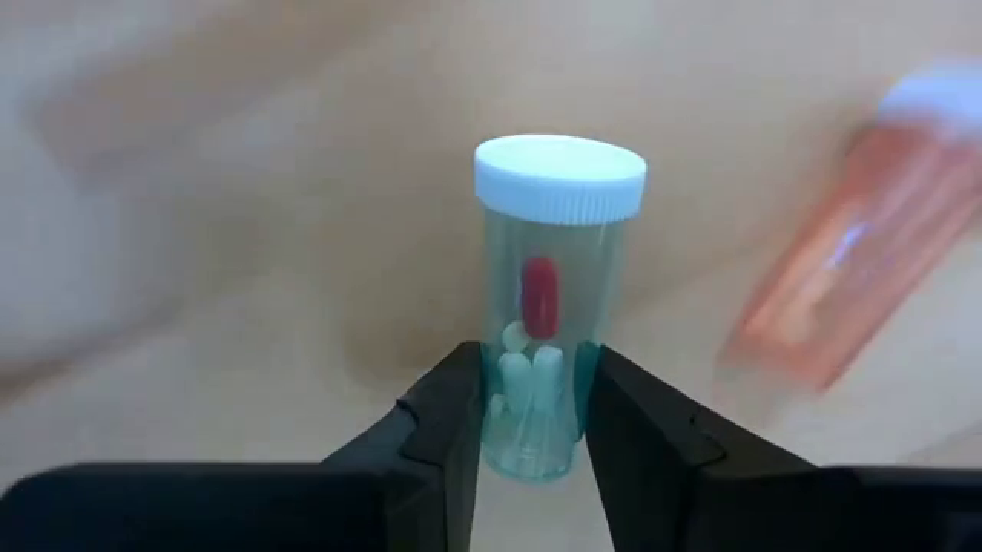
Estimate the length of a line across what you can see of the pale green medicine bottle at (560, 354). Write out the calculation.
True size ~ 6.7 cm
Opposite edges: (560, 135), (560, 477)
Apparent size = 477 - 135 = 342 px
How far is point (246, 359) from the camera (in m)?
0.117
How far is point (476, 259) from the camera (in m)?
0.117
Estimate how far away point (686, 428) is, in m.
0.068
